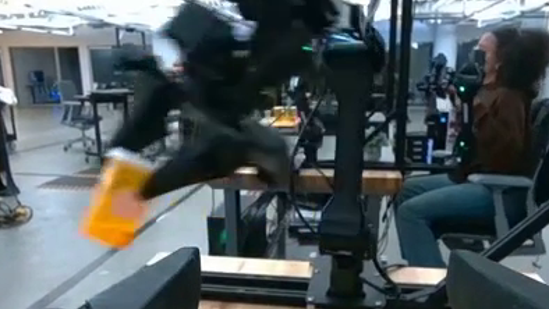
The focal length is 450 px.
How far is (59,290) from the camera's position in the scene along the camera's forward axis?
2.495m

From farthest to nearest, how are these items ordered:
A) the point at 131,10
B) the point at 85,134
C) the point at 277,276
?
the point at 85,134
the point at 131,10
the point at 277,276

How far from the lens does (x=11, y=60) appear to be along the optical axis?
17.236ft

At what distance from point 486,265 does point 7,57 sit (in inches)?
236.54

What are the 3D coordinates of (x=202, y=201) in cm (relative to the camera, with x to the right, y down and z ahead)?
(-64.3, 42.5, 407.6)

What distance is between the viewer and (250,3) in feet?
1.152

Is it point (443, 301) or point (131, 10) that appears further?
point (131, 10)

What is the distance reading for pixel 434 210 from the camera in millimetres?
1676

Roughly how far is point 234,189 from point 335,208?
3.872ft

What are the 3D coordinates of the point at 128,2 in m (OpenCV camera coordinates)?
(-1.607, -1.678, 5.203)

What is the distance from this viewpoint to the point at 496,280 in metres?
0.083

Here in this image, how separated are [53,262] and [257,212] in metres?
1.487

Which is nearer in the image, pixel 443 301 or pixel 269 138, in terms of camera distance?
pixel 269 138

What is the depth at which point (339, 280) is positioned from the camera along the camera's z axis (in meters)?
0.712

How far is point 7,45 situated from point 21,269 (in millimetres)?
3361

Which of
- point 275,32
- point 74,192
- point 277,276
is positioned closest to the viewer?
point 275,32

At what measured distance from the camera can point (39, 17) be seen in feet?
16.979

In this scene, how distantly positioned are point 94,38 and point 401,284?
17.597ft

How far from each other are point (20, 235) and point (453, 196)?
10.048 feet

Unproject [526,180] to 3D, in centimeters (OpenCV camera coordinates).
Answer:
(91.2, 9.3, 159.1)

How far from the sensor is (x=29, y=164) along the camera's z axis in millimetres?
5288

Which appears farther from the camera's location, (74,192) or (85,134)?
(85,134)

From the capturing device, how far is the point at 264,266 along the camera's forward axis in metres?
0.850
